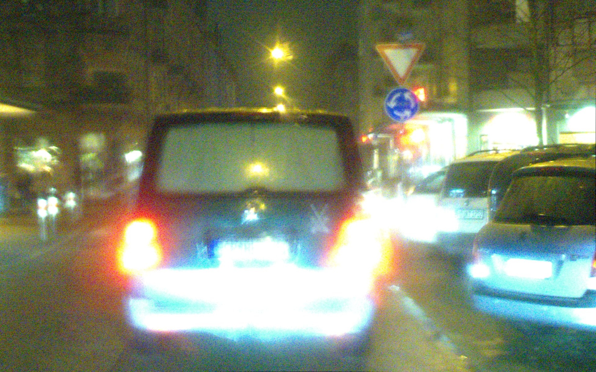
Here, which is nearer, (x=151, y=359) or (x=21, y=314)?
(x=151, y=359)

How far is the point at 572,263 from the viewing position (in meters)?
7.89

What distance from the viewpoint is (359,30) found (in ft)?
60.5

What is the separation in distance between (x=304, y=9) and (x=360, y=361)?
37.6ft

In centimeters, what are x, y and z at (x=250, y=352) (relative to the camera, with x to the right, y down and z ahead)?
(-32, 118, 745)

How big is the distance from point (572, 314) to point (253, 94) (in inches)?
112

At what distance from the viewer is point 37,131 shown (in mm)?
51944

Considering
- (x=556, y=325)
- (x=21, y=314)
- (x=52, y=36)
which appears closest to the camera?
(x=556, y=325)

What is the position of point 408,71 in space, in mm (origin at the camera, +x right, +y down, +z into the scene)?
(1936, -1894, 18340)

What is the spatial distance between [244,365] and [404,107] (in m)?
11.4

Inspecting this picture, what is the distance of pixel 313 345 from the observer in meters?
7.47

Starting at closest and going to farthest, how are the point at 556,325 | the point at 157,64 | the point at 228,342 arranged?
the point at 228,342 → the point at 556,325 → the point at 157,64

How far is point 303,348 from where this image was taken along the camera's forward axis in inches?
292

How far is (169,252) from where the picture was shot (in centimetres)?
747

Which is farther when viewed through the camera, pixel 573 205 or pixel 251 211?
pixel 573 205

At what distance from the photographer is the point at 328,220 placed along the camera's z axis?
296 inches

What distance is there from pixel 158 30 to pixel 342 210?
2377 inches

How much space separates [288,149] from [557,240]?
2.18 meters

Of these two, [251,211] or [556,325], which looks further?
[556,325]

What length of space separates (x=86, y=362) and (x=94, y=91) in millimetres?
44494

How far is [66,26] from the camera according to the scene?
51.9 meters

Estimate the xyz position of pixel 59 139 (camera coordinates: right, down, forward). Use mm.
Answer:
(-11609, -2103, 52189)

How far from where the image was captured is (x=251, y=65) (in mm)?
7376
